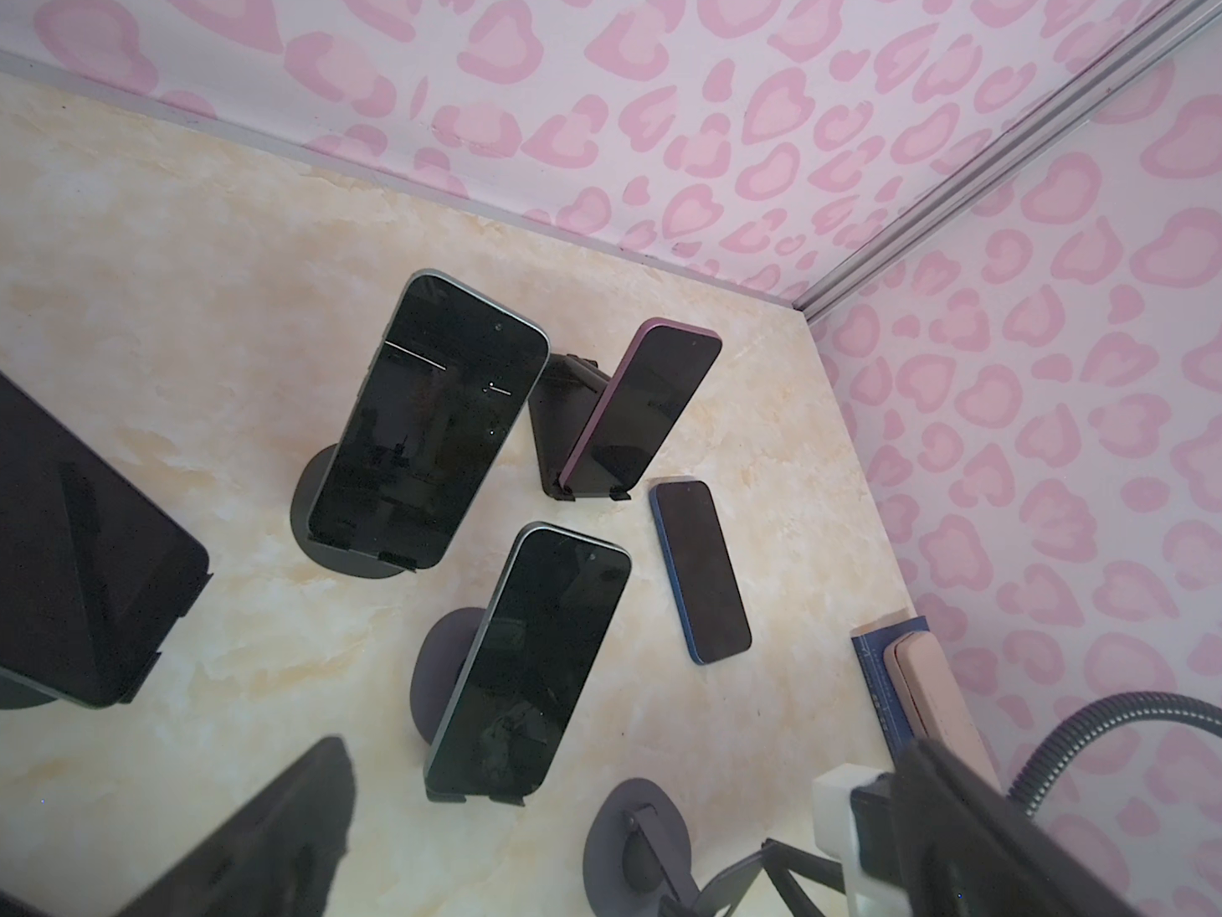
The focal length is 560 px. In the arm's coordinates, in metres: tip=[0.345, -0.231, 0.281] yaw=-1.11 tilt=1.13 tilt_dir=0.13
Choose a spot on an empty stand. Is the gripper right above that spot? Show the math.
Empty stand: at (639, 853)
Where the gripper would land: (305, 810)
Offset right in the image: about 0.200 m
Offset up in the image: about -0.021 m
Image right, in the arm's axes = (cos(yaw), sin(yaw)) = (cos(-1.11), sin(-1.11)) = (0.445, -0.896)
Image up, in the arm's axes = (-sin(yaw), cos(yaw)) = (0.896, 0.445)
Move = offset right * image right + offset up * image up = 0.200 * (0.445, -0.896) + (-0.021) * (0.896, 0.445) = (0.070, -0.189) m
Target = tip + move = (0.345, -0.231) + (0.070, -0.189) = (0.415, -0.420) m
Distance to move = sqrt(0.070^2 + (-0.189)^2) = 0.202 m
Lined up (within 0.02 m)? 0.202 >= 0.02, so no
